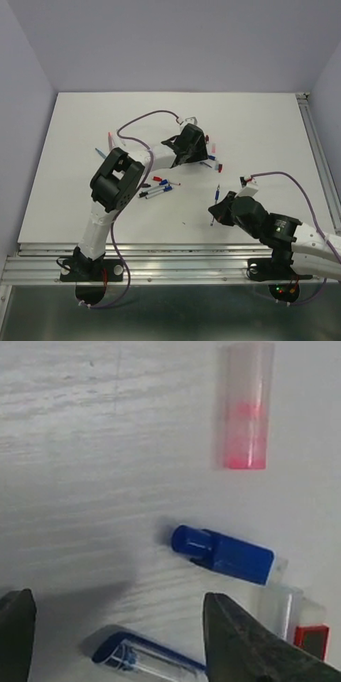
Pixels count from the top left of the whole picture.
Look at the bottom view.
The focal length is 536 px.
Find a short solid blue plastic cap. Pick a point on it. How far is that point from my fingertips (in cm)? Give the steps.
Where the fingertips would meet: pixel (117, 601), depth ≈ 14.9 cm
Short solid blue plastic cap: pixel (220, 554), depth ≈ 16.4 cm
Ahead = object depth − fingertip depth = 16.4 − 14.9 = 1.5 cm
Right of the fingertips ≈ 3.1 cm
Down from the fingertips ≈ -1.3 cm
Straight-line distance = √(ahead² + right² + down²) = √(1.5² + 3.1² + (-1.3)²) = 3.7 cm
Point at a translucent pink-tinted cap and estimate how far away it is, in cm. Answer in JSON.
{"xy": [244, 404], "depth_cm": 16.5}
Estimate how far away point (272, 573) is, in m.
0.189
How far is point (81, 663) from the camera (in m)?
0.163
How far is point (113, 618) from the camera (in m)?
0.165
